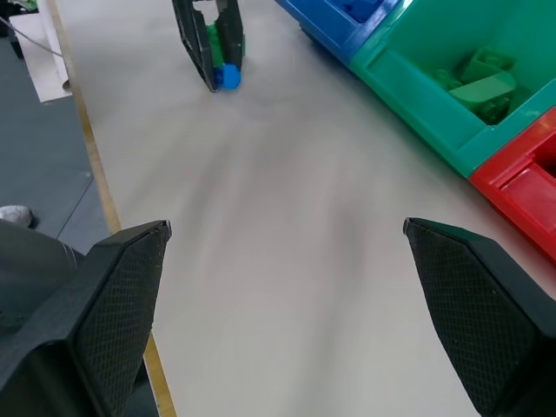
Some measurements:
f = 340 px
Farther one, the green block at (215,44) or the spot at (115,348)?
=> The green block at (215,44)
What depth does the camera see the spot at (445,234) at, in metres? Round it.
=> Around 0.08 metres
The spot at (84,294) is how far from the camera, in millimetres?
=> Around 61 millimetres
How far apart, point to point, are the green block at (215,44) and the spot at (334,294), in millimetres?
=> Around 198 millimetres
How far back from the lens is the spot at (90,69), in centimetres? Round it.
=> Around 28 centimetres
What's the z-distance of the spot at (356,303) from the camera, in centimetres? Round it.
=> Around 17 centimetres
